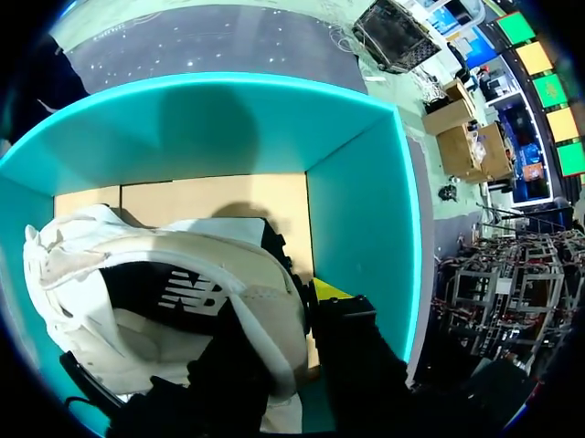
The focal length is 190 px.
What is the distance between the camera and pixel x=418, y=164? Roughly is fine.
around 31 cm

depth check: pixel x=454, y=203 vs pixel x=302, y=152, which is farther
pixel x=454, y=203

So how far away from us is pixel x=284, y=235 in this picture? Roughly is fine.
around 20 cm

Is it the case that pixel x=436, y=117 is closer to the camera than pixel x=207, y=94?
no

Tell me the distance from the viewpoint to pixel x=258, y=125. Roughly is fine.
around 10 cm

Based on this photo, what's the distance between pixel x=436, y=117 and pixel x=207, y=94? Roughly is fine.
around 225 cm

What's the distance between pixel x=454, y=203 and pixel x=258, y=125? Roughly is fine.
around 246 cm

